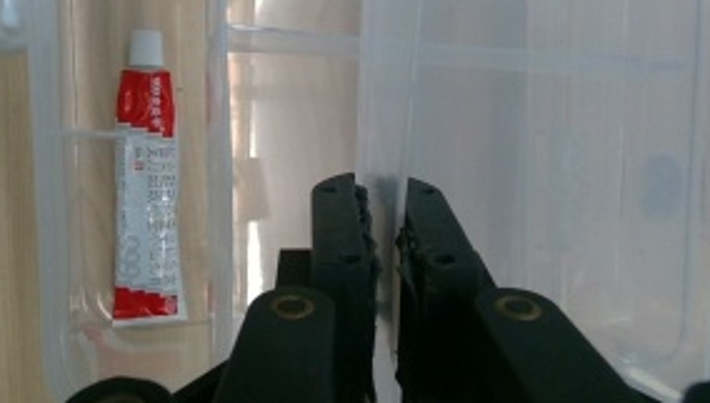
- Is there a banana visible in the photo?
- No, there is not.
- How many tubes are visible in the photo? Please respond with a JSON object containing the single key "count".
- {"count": 1}
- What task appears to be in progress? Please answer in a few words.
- Possibly picking or sorting container items
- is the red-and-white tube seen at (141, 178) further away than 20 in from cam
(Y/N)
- N
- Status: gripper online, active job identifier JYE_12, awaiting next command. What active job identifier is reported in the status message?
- The active job identifier reported is JYE_12.
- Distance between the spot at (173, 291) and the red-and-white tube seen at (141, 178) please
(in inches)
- It's about 1.9 in.
